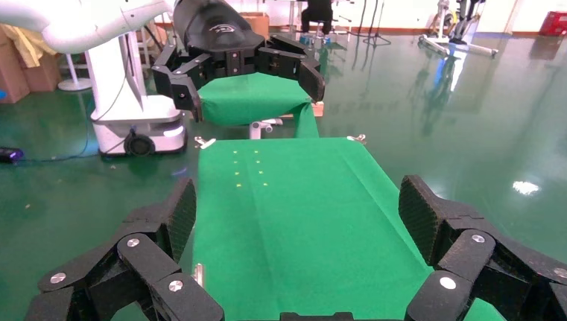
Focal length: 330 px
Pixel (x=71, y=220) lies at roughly 1.36 meters from the camera.
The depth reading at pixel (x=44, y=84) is 2.38 meters.
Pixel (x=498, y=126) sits 2.29 meters from the camera.
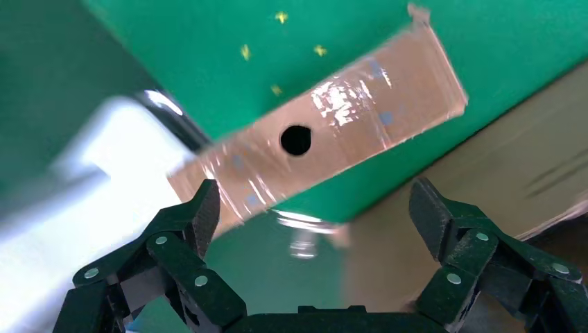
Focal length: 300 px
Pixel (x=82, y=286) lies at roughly 0.08 meters from the camera.
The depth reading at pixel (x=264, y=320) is 0.07 meters.
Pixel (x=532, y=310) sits 0.09 meters from the camera.
